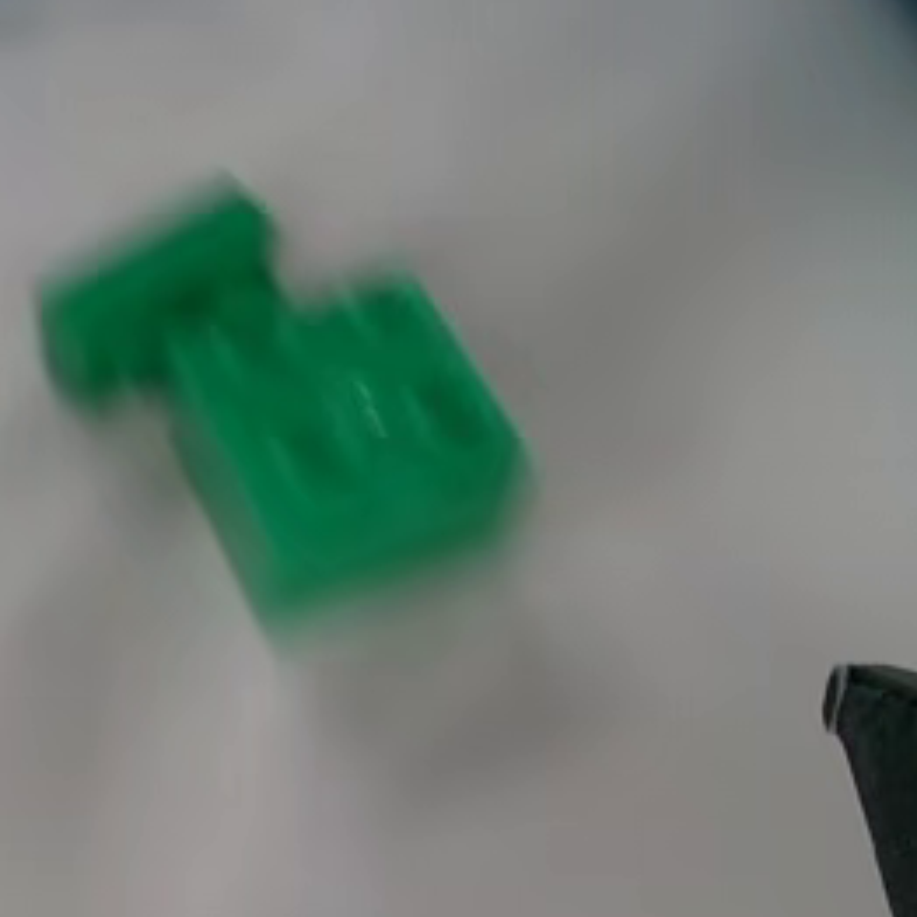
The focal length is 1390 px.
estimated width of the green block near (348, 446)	3.6 cm
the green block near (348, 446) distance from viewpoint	15.8 cm
